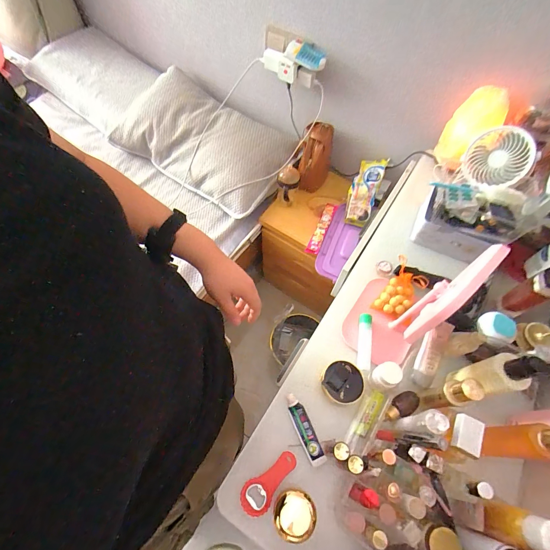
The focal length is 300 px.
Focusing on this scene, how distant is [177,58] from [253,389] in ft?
4.534

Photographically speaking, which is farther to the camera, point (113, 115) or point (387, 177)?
point (113, 115)

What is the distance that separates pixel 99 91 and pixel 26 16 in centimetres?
49.1

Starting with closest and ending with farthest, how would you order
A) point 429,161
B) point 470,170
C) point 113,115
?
1. point 470,170
2. point 429,161
3. point 113,115

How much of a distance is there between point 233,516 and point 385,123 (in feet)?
3.634

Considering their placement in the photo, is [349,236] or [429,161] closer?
[429,161]

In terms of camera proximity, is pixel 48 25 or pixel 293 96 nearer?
pixel 293 96

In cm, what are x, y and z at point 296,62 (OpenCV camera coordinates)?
(6.5, -63.5, 89.5)

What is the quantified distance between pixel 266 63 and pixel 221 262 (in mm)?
806

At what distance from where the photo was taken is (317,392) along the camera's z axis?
22.20 inches

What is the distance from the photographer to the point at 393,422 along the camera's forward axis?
49.7 centimetres

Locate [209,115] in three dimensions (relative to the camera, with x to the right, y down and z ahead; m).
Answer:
(-0.236, -0.575, 1.080)

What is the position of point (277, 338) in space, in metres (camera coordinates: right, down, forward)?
(0.010, 0.233, 1.107)

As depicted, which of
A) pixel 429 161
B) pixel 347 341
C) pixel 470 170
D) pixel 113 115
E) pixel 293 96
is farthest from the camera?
pixel 113 115

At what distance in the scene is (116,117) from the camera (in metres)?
1.157

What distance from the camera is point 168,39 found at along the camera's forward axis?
117.8 centimetres

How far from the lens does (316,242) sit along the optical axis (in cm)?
98.3

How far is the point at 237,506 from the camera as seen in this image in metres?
0.448

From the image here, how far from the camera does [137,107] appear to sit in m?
1.129

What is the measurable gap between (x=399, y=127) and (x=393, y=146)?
0.210 ft

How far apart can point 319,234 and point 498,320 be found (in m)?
0.554

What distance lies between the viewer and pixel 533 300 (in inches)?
22.34

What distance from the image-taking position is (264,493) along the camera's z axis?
45.7cm
